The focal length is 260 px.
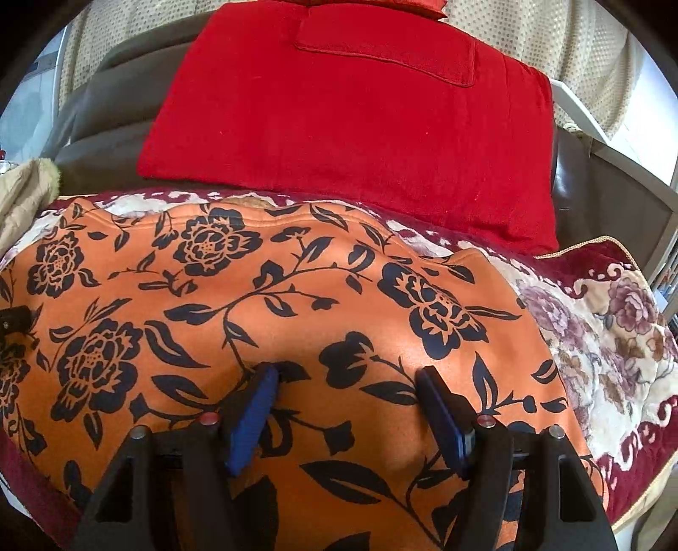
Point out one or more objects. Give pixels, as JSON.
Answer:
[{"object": "blanket", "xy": [602, 339]}]

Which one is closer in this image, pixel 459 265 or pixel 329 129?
pixel 459 265

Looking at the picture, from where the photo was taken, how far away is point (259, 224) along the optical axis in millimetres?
180

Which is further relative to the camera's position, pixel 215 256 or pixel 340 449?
pixel 215 256

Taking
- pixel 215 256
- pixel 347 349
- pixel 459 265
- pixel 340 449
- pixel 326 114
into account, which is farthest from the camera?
pixel 326 114

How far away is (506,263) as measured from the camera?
0.323m

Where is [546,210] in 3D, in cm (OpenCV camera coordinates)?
(38.9, -16.6, 36.8)

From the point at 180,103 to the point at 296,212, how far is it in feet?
1.237

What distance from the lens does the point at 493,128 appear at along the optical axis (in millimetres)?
336

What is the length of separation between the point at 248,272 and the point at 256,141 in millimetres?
299

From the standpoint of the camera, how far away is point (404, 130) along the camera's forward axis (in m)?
0.335

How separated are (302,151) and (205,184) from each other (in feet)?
0.513

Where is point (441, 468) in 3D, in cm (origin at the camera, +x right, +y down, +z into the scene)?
(3.8, 6.7, 7.9)

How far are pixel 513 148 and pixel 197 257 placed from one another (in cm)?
51.5

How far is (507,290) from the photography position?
0.597 feet

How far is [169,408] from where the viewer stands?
0.080 metres

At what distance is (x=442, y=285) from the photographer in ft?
0.571

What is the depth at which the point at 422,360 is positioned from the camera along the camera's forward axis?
0.374ft
